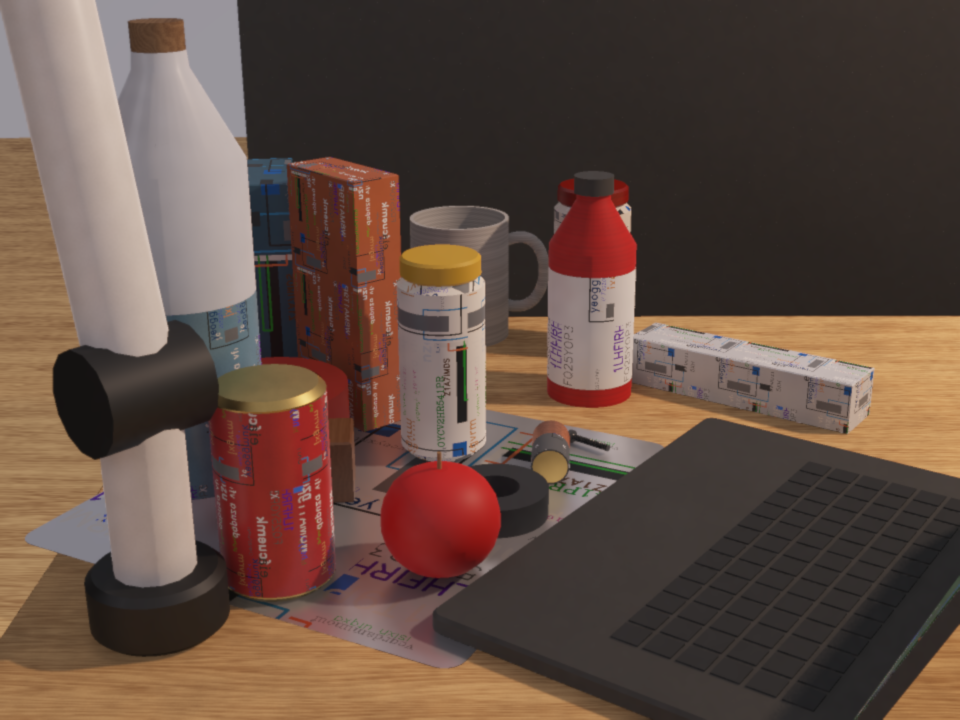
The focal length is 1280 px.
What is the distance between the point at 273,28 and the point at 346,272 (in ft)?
1.808

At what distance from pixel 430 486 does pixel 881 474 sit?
0.319 metres

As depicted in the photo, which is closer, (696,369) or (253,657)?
(253,657)

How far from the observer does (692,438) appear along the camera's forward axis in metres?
0.905

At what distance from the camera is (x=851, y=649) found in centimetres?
65.3

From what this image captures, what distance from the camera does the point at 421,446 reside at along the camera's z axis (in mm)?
893

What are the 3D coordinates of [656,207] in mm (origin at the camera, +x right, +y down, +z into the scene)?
(197, -170, 1427)

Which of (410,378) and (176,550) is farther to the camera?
(410,378)

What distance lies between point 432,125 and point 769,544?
0.772 m

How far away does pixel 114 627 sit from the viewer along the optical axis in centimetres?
66.7

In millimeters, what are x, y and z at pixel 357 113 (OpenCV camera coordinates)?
(-134, -269, 1397)

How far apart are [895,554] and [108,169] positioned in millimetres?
486

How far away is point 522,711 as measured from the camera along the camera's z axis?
0.628m

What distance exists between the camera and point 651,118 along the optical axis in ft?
4.570

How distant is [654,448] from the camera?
36.16 inches

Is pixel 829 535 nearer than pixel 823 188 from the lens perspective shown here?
Yes

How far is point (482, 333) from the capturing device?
0.881 meters
